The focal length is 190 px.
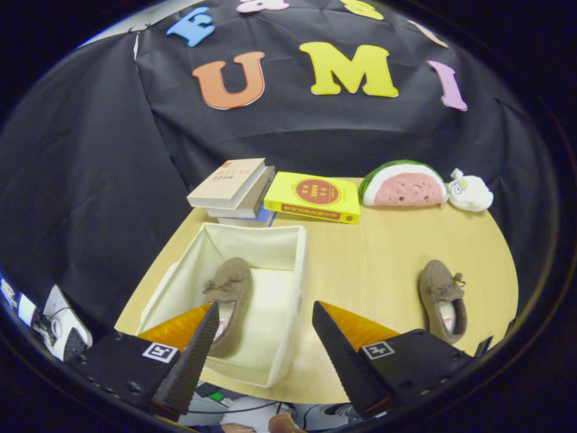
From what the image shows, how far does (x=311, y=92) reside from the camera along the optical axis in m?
0.609

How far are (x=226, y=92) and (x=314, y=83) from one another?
0.371 metres

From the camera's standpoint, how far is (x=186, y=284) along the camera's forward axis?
274mm

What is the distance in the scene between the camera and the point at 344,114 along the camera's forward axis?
654 mm

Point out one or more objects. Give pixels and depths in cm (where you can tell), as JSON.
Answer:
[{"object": "small white plush", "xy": [469, 192]}, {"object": "yellow book", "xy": [314, 196], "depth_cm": 54.8}, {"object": "open cream fabric storage box", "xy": [295, 258]}, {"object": "watermelon plush", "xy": [402, 185], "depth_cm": 49.1}]

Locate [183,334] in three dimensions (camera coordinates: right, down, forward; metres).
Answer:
(-0.059, 0.079, 0.079)

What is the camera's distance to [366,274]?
0.387 metres

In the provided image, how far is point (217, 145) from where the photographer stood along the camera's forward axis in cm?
81.1

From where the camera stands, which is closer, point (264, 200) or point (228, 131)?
point (264, 200)

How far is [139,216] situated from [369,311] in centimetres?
100.4

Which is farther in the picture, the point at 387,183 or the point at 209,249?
the point at 387,183

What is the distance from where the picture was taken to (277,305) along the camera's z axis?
1.118 ft

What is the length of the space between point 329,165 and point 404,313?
0.720 m

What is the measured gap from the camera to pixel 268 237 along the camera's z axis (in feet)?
1.055

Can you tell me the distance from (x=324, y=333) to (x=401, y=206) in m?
0.587

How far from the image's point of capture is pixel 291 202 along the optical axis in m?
0.521

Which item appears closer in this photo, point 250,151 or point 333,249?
point 333,249

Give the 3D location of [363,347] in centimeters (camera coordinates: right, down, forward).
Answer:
(3.8, 7.2, 6.6)
